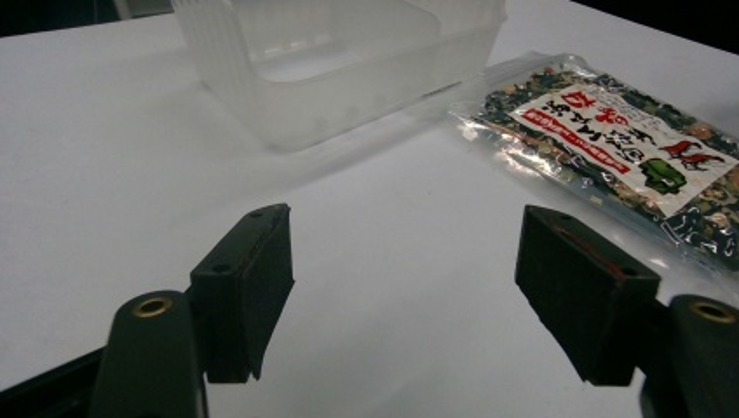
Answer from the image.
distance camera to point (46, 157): 0.226 m
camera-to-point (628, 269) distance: 0.069 m
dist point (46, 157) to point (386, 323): 0.225 m
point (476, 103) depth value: 0.305 m
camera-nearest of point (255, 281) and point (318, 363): point (255, 281)
